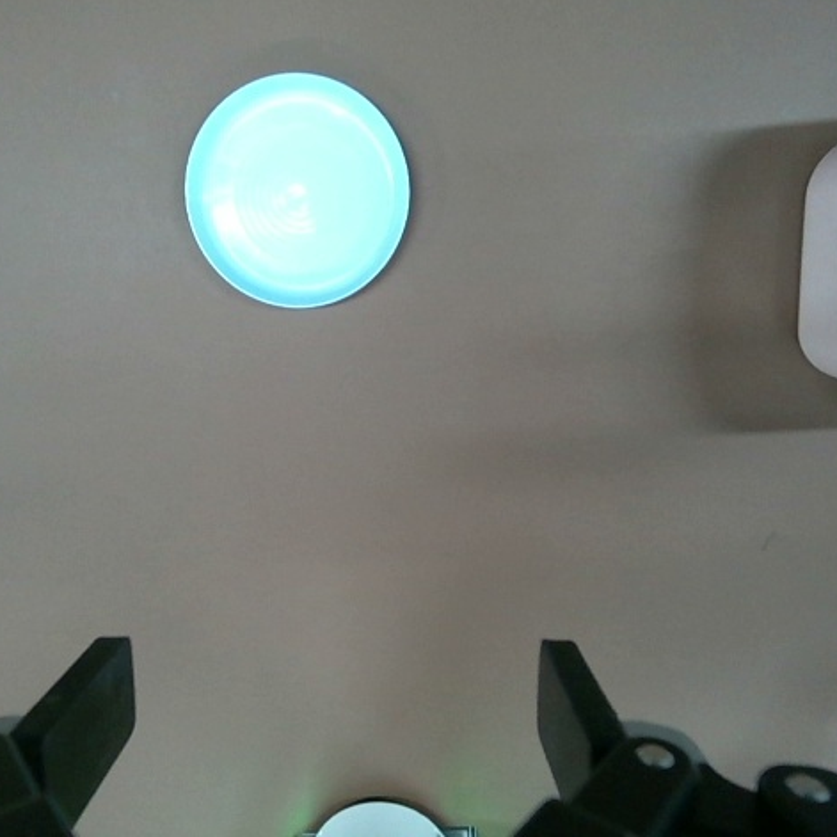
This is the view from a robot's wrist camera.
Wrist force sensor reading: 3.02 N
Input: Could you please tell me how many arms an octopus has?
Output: An octopus has eight arms.
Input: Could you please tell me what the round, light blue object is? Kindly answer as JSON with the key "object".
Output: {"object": "plate"}
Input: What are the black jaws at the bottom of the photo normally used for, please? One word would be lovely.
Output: Gripping
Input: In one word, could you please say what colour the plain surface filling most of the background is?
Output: Grey
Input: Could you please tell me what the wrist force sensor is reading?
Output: It reads 3.02 N.
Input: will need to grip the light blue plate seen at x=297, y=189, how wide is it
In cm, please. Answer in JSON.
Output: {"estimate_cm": 18.5}
